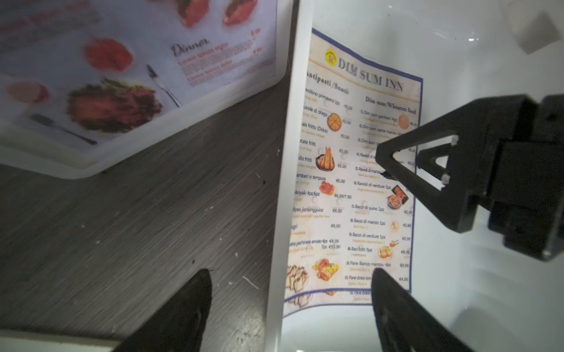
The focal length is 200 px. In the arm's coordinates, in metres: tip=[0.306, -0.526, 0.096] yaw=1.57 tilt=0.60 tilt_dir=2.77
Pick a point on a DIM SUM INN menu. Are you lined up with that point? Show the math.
DIM SUM INN menu: at (351, 236)
Going straight down, the gripper lands at: (267, 241)
Gap right in the image ≈ 0.076 m
Gap up in the image ≈ 0.000 m
Image right, in the arm's axes = (cos(yaw), sin(yaw)) = (cos(1.57), sin(1.57)) = (0.001, 1.000)
Image up, in the arm's axes = (-sin(yaw), cos(yaw)) = (-1.000, 0.001)
Move = gap right × image right + gap up × image up = 0.076 × (0.001, 1.000) + 0.000 × (-1.000, 0.001) = (0.000, 0.076) m
Target = tip + move = (0.306, -0.526) + (0.000, 0.076) = (0.306, -0.450) m
Distance to move = √(0.000² + 0.076²) = 0.076 m
Lined up (within 0.02 m)? 0.076 ≥ 0.02, so no
